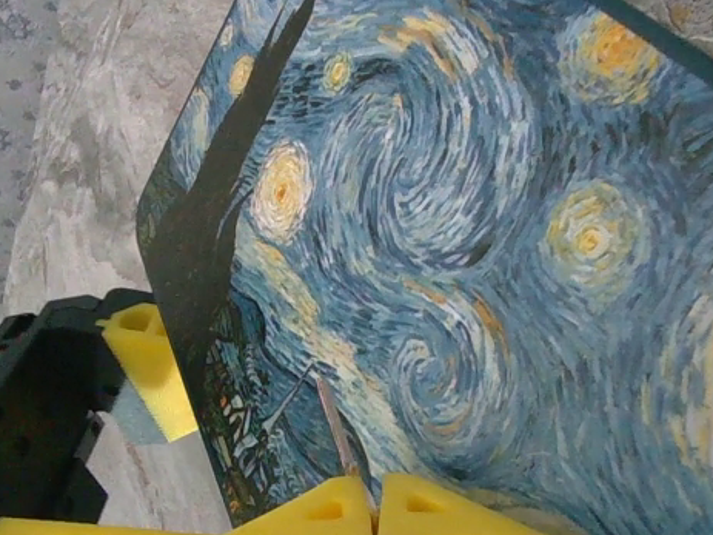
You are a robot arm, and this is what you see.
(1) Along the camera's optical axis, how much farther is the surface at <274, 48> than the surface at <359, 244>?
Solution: 0.030 meters
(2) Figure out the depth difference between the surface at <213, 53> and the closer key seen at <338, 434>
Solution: 0.057 meters
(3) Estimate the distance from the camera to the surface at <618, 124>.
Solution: 0.080 meters
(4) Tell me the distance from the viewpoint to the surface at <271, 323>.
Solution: 0.134 meters
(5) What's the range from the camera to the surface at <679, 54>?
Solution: 0.075 meters
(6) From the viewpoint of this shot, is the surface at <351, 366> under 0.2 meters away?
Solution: yep
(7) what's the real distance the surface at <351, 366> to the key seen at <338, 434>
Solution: 0.013 meters
